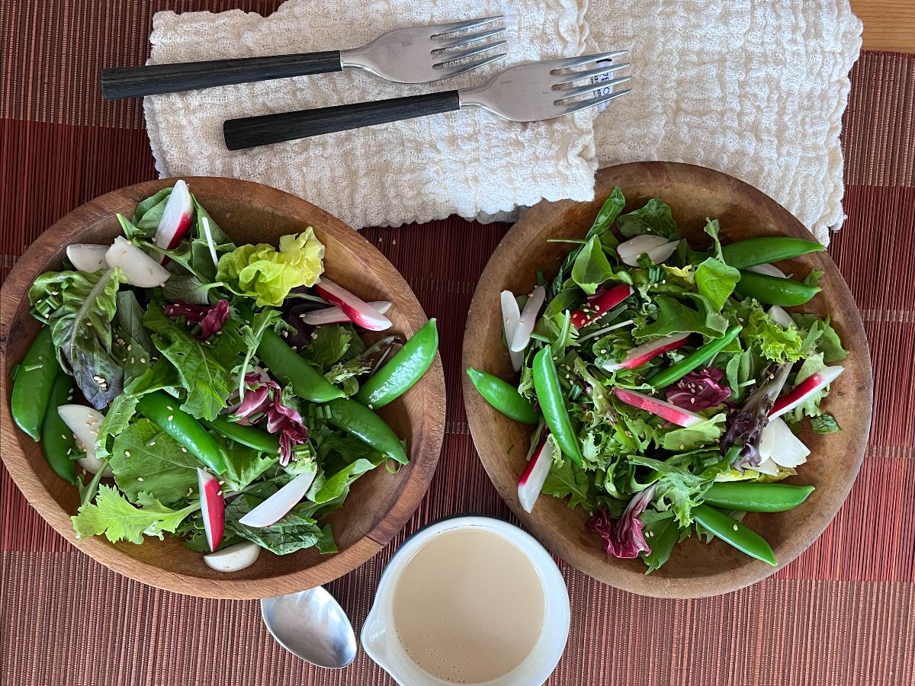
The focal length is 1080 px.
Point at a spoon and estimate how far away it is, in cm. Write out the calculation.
Location: (311, 626)
Opposite edges: (261, 598), (355, 654)
Size in pixels = √((355 − 261)² + (654 − 598)²) = 109 px
Actual size ≈ 5.8 cm
Depth = focal length × actual size ÷ size in pixels = 1080 × 5.8 ÷ 109 = 57.5 cm
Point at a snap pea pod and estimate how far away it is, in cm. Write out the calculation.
Location: (554, 404)
Opposite edges: (538, 352), (579, 466)
Size in pixels = √((579 − 538)² + (466 − 352)²) = 121 px
Actual size ≈ 5.8 cm
Depth = focal length × actual size ÷ size in pixels = 1080 × 5.8 ÷ 121 = 51.8 cm
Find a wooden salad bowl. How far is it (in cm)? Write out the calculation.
Location: (690, 220)
Opposite edges: (598, 173), (752, 582)
Size in pixels = √((752 − 598)² + (582 − 173)²) = 437 px
Actual size ≈ 21.7 cm
Depth = focal length × actual size ÷ size in pixels = 1080 × 21.7 ÷ 437 = 53.6 cm
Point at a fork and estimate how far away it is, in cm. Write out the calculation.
Location: (374, 59)
Opposite edges: (102, 86), (503, 42)
Size in pixels = √((503 − 102)² + (86 − 42)²) = 403 px
Actual size ≈ 19.7 cm
Depth = focal length × actual size ÷ size in pixels = 1080 × 19.7 ÷ 403 = 52.8 cm
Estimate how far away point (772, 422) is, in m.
0.539
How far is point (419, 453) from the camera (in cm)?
51.3
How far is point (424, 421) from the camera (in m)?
0.512
